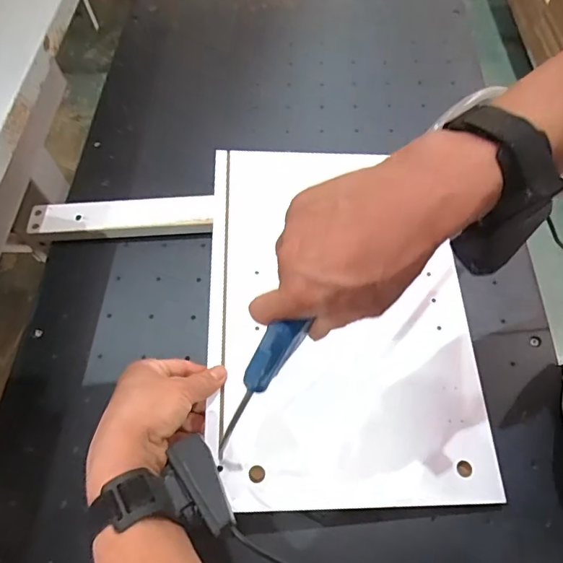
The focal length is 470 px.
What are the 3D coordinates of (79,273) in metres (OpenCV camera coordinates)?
(-0.253, -0.009, 0.584)

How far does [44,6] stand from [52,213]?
0.40 m

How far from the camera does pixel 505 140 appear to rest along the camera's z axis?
10.07 inches

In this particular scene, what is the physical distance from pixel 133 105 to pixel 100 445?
55.9 centimetres

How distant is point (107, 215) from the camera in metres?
0.60

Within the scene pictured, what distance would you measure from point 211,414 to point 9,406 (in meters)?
0.23

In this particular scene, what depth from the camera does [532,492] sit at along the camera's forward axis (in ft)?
1.44

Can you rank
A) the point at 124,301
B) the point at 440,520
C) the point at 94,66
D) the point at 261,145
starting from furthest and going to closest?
the point at 94,66 → the point at 261,145 → the point at 124,301 → the point at 440,520

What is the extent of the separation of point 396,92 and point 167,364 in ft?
1.77

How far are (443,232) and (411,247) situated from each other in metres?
0.02

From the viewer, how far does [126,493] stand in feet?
0.99

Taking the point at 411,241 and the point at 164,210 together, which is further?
the point at 164,210

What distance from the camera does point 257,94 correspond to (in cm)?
72.2

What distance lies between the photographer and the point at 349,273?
0.906 feet

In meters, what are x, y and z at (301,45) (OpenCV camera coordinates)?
(0.032, -0.386, 0.763)

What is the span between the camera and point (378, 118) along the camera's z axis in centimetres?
69.6

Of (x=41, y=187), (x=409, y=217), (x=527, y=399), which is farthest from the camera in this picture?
(x=41, y=187)

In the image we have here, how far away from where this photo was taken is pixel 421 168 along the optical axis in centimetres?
26.2

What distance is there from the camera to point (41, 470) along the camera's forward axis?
0.47 metres

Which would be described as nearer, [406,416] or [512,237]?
[512,237]

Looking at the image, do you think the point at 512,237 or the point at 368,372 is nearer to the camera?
the point at 512,237

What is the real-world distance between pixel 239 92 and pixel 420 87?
0.915 ft

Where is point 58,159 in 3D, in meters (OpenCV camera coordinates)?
(-0.958, -0.522, 2.003)
